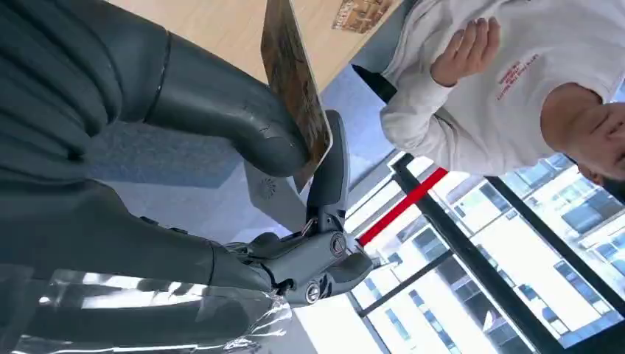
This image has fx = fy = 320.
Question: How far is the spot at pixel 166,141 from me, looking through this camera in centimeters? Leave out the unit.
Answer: 162.0

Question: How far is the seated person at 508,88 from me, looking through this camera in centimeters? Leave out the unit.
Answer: 80.9

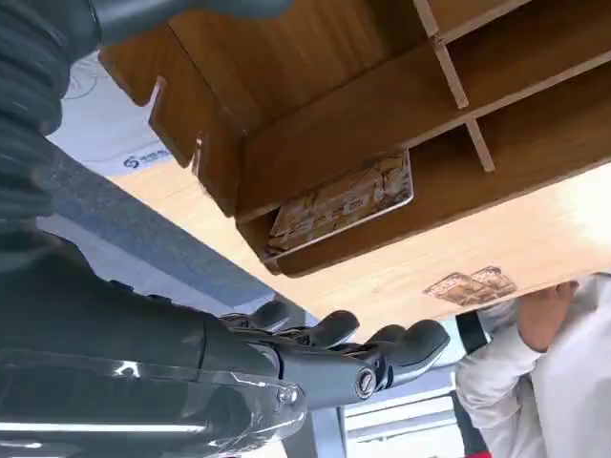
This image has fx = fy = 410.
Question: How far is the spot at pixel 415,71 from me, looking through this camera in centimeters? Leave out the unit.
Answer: 16.8

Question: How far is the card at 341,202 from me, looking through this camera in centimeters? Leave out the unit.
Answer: 14.4

